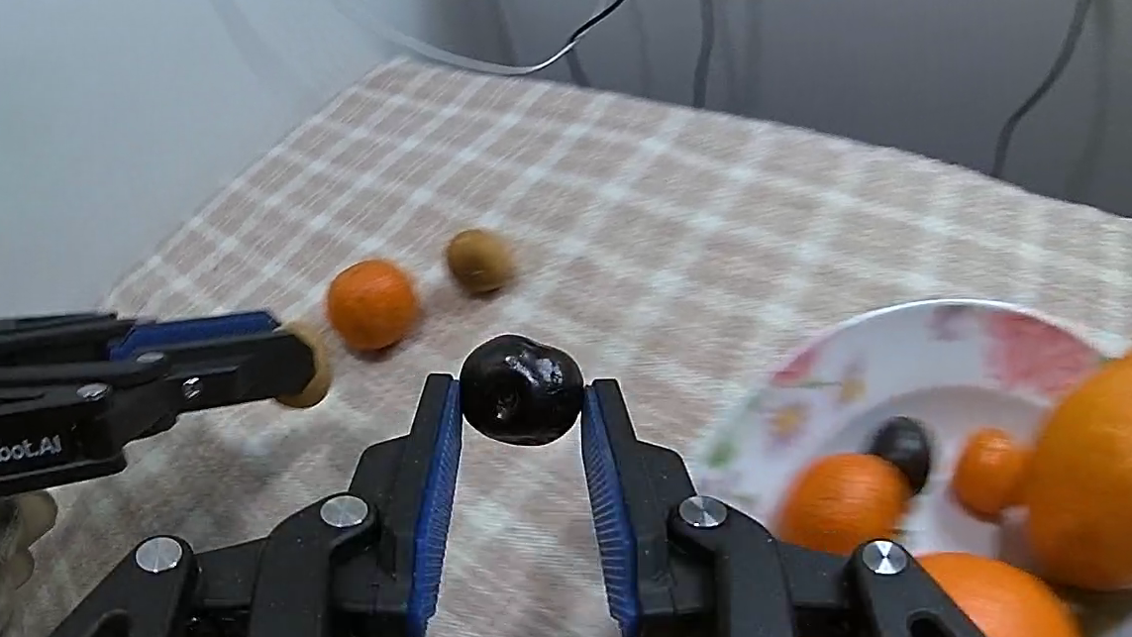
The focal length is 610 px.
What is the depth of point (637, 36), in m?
0.501
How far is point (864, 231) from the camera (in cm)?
23.4
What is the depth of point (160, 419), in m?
0.129
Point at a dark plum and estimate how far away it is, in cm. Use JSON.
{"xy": [523, 400], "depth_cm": 11.3}
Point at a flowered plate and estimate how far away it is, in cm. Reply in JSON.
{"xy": [856, 368], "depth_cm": 16.3}
